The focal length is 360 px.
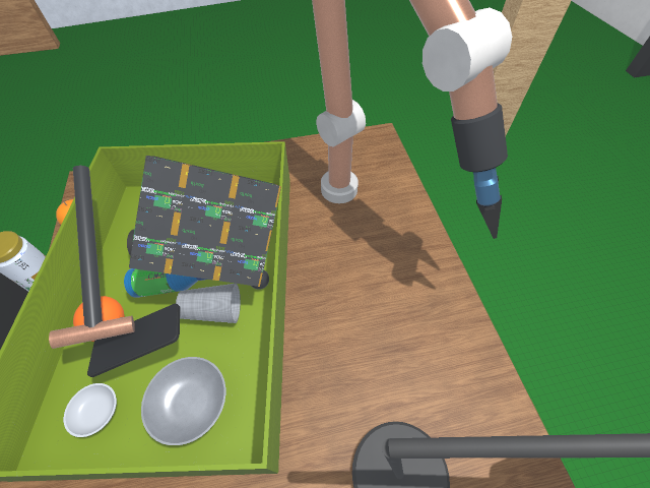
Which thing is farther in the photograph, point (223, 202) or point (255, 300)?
point (255, 300)

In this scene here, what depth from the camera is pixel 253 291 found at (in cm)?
71.2

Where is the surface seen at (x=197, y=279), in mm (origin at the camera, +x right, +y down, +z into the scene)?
(-225, 62, 642)

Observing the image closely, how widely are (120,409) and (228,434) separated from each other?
186 millimetres

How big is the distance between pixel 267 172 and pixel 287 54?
85.53 inches

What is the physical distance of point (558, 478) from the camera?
0.53 meters

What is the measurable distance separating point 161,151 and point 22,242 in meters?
0.31

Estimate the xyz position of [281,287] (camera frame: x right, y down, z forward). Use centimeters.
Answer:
(-7.7, 7.7, 65.3)

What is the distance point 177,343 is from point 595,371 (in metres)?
1.48

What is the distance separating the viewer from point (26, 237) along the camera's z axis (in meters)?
1.74

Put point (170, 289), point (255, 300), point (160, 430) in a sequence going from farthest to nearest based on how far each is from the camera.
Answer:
point (255, 300) → point (170, 289) → point (160, 430)

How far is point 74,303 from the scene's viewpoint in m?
0.69

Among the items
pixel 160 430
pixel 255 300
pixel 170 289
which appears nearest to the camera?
pixel 160 430

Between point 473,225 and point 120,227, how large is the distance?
1.50m

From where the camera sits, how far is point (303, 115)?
7.355 feet

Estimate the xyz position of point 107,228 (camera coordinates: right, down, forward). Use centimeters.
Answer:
(-47.5, -3.4, 79.5)

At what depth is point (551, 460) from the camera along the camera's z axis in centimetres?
54.7

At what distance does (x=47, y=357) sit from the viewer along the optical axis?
0.61m

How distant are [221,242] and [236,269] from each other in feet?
0.17

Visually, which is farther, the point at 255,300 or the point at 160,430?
the point at 255,300

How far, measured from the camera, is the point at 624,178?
1901mm

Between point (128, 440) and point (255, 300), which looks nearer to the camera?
point (128, 440)

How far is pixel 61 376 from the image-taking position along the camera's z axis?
2.050 ft
